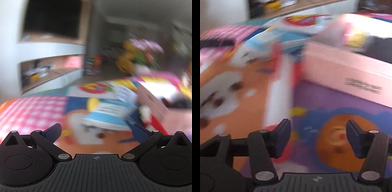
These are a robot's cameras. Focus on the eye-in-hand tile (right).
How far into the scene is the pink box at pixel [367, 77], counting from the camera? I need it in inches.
9.2 inches.
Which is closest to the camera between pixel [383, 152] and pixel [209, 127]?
Pixel [383, 152], it seems.
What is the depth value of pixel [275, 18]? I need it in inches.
Roughly 20.9 inches from the viewpoint.
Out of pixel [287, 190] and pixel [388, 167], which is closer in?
Pixel [287, 190] is closer.
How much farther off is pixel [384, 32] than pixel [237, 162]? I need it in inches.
Pixel [384, 32] is farther by 6.1 inches.
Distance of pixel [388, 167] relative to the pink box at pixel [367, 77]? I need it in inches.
I get 5.0 inches.
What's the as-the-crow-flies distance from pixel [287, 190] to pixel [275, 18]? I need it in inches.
Roughly 21.8 inches.
